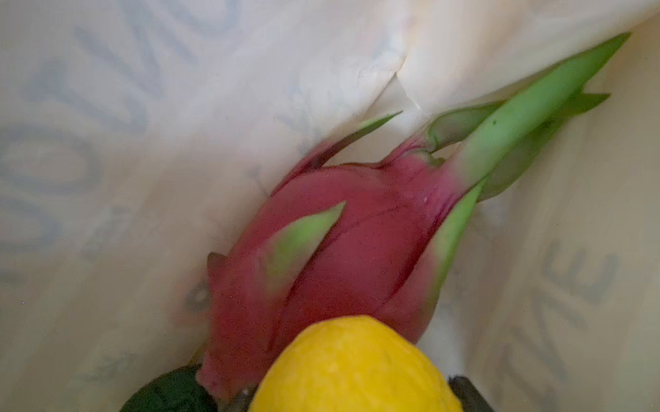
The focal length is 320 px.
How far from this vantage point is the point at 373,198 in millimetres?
111

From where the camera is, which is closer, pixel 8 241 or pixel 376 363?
pixel 376 363

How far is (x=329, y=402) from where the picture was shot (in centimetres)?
6.5

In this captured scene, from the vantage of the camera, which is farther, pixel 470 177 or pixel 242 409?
pixel 470 177

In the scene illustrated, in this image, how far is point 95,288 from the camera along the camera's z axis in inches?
4.51

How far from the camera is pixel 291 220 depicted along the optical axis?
0.110m

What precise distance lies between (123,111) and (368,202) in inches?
3.01

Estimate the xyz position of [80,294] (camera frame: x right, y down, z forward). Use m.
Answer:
(-0.083, 0.028, 0.112)

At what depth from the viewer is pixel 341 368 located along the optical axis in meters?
0.069

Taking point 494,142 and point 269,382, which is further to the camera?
point 494,142

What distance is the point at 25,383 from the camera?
0.369ft

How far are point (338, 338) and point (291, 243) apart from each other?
1.44 inches

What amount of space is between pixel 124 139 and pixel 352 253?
2.96 inches

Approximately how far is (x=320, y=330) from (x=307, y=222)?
0.113 ft

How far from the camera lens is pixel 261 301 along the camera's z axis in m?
0.103

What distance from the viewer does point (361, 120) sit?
0.150 meters

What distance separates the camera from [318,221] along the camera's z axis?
0.339ft

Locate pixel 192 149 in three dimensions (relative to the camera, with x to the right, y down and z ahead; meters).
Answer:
(-0.046, -0.018, 0.113)

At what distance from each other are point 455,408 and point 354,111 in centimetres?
11.5

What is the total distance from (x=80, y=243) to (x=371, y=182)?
96 mm

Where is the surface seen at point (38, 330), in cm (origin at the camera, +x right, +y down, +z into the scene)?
(-9.3, 3.7, 10.9)
